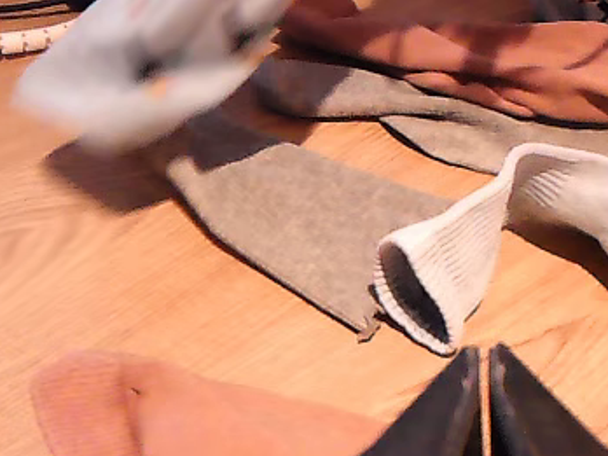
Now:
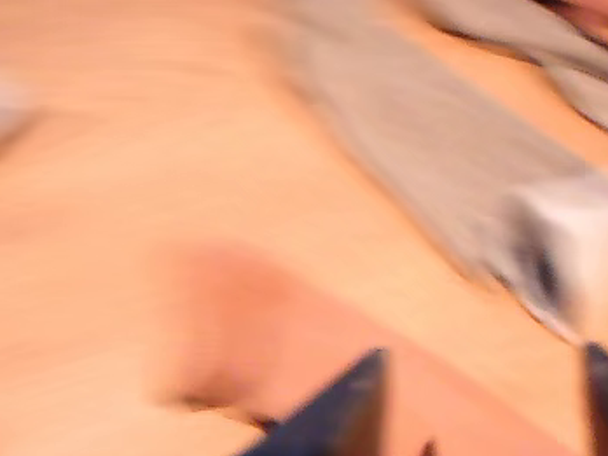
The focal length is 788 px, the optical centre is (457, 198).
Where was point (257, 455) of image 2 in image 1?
on the gripper
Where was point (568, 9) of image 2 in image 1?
[400, 71]
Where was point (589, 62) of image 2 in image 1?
[430, 111]
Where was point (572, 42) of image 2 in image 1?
[411, 98]
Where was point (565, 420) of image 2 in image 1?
hidden
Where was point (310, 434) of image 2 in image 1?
on the gripper
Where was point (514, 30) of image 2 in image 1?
[356, 101]
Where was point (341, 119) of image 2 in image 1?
[213, 217]
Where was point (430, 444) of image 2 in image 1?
out of view
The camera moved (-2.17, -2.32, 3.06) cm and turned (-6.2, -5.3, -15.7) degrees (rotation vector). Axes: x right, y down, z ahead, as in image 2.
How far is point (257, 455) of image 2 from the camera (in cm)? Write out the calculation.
Match in image 1: it moves with the camera, so can't triangulate
Estimated depth ≈ 9.5 cm
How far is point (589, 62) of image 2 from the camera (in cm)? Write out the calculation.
Match in image 1: (430, 111)
Lens distortion: small
Corrected for the turn = (430, 111) rotated by (6.2, 5.3, 15.7) degrees = (539, 30)
Shift in x = 539 - 589 = -50 px
Pixels from centre = 539 - 457 = 82 px
Depth = (focal length × move right - pixels from centre × move ahead) / shift = (788 × (-2.17) - 82 × 3.06) / (-50) = (-1709.96 - 250.92) / (-50) = -1960.88 / (-50) = 39.2 cm
